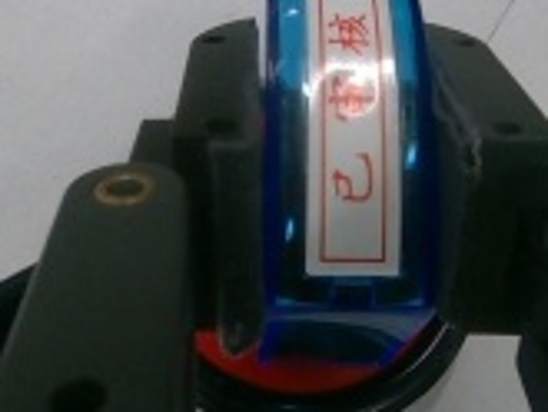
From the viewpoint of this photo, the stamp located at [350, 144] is 0.096 metres away.
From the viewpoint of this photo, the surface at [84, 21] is 0.159 metres away.
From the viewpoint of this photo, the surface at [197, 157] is 0.086 metres away.
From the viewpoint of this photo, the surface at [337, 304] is 0.097 metres away.
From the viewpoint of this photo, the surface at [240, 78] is 0.097 metres away.
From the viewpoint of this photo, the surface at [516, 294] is 0.092 metres away.
